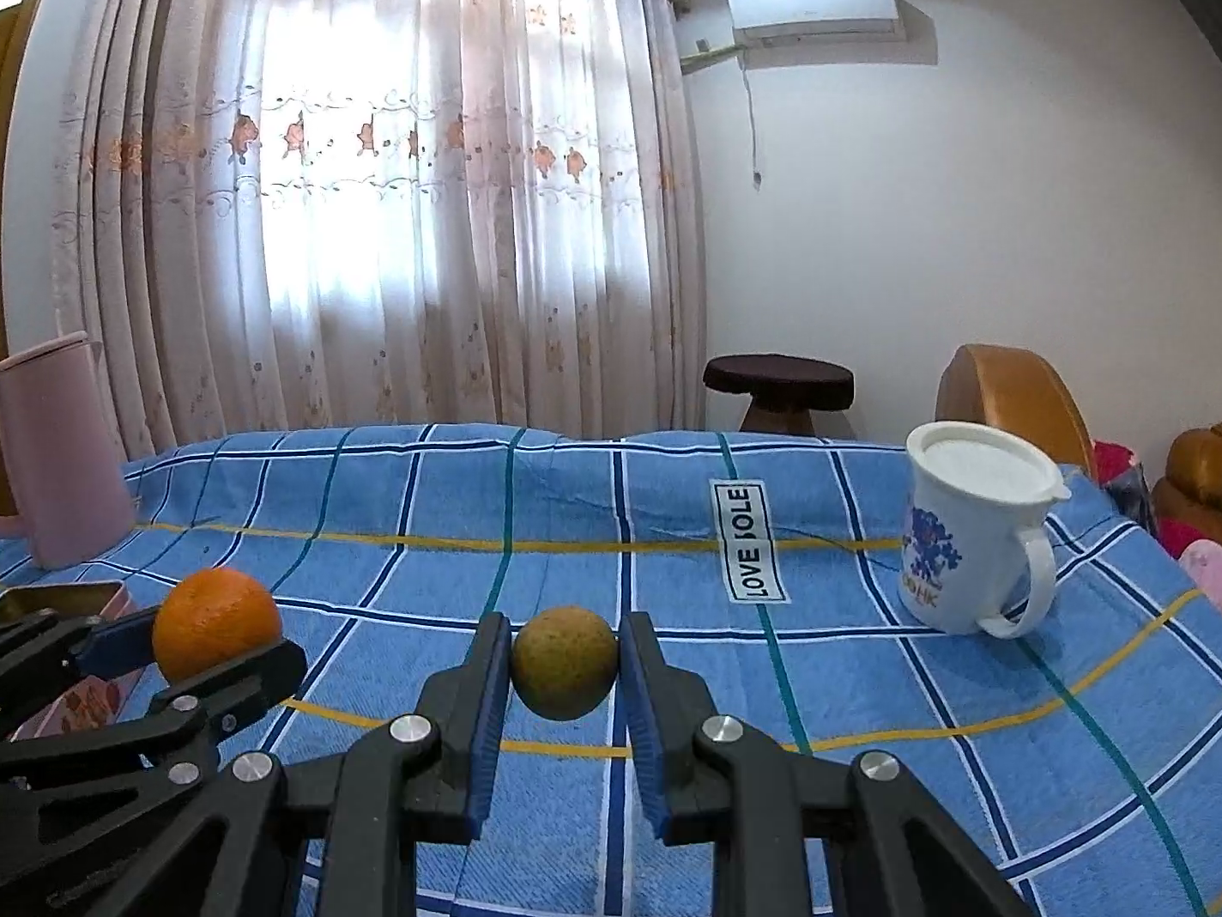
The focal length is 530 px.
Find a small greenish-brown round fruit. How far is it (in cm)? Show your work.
Pixel: (565, 653)
Edges: (516, 639), (611, 686)
Size in pixels = √((611 − 516)² + (686 − 639)²) = 106 px
True size ≈ 2.4 cm
Distance from the camera = focal length × true size / size in pixels = 530 × 2.4 / 106 = 12.0 cm
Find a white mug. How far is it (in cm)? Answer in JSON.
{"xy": [984, 491], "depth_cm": 19.4}
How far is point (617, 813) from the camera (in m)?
0.165
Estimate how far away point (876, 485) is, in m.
0.317
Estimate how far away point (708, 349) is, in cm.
244.3
